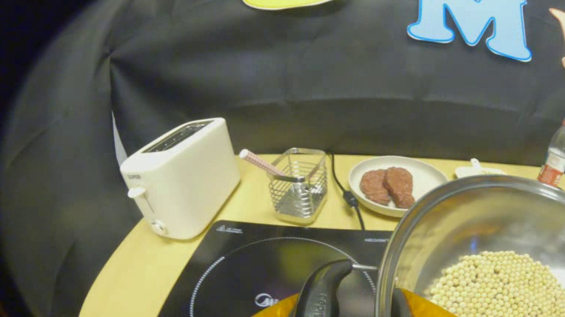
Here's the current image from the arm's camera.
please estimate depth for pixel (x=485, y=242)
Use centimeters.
around 15.7 cm
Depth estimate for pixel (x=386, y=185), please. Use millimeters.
around 357 mm
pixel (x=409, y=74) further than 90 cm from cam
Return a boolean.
false
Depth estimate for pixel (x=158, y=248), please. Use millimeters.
around 356 mm
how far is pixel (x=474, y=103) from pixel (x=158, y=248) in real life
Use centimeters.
around 70.9 cm
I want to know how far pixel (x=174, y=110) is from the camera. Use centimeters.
around 58.4 cm
